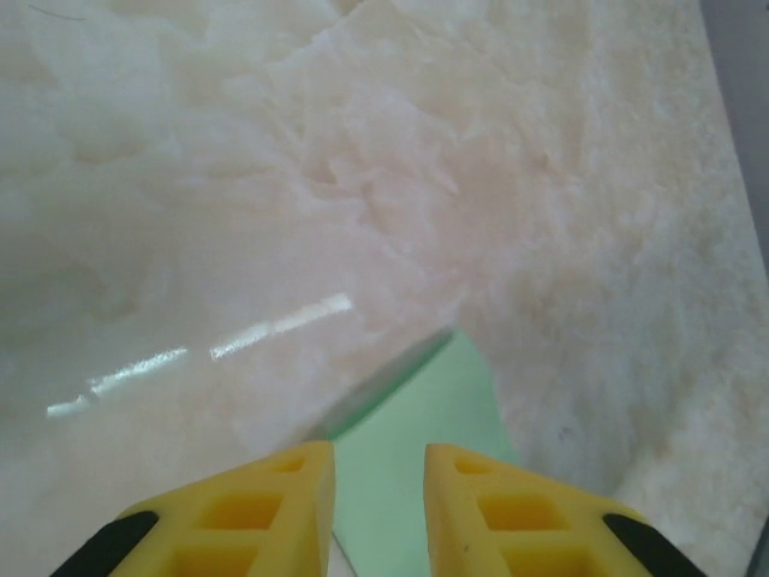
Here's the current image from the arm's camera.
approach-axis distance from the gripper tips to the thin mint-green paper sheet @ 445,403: 9 centimetres
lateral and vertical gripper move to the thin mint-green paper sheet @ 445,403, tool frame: 3 centimetres right, 6 centimetres down
